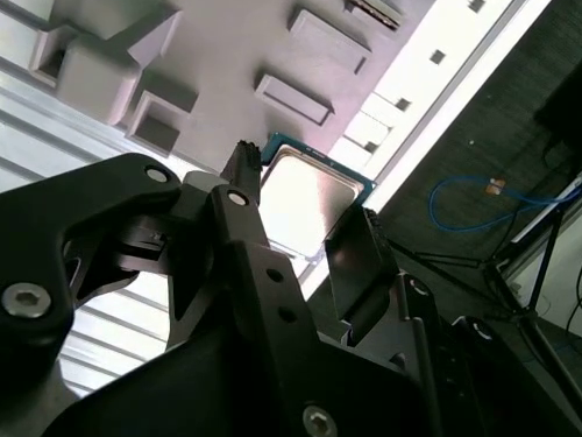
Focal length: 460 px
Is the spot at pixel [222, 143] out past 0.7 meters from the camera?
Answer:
No.
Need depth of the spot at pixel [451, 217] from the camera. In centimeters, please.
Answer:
141.5
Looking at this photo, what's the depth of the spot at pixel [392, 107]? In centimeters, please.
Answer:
35.3
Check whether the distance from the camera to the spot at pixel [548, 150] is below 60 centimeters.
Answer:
No.
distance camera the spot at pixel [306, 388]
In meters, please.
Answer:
0.068
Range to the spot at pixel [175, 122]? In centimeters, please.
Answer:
34.4
